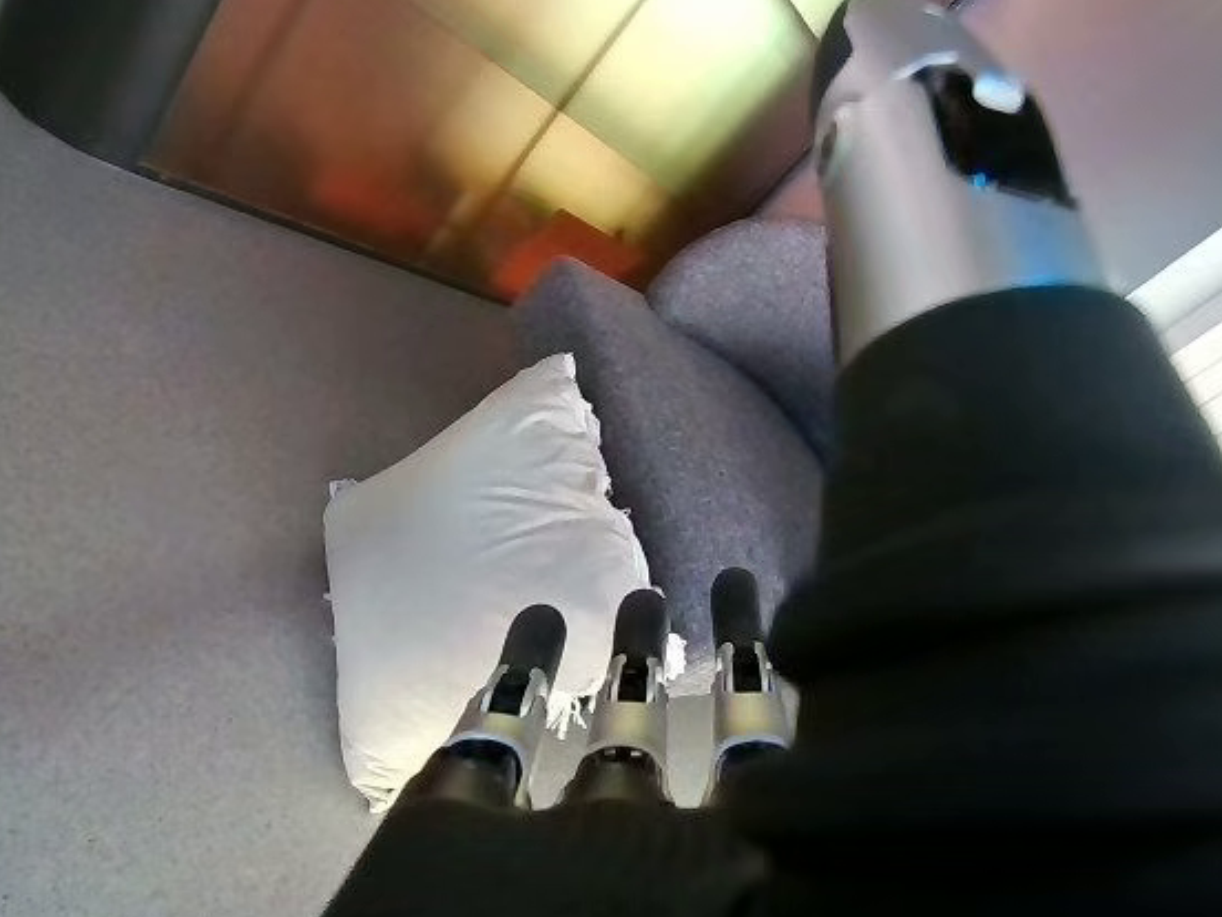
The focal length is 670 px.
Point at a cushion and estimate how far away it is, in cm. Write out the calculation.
Pixel: (472, 568)
Edges: (333, 639), (627, 516)
Span in the image = √((627 − 333)² + (639 − 516)²) = 319 px
True span ≈ 33.3 cm
Distance = focal length × true span ÷ span in the image = 670 × 33.3 ÷ 319 = 69.9 cm
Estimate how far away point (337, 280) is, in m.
1.137
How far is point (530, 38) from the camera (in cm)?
108.5
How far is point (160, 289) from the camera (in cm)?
86.4
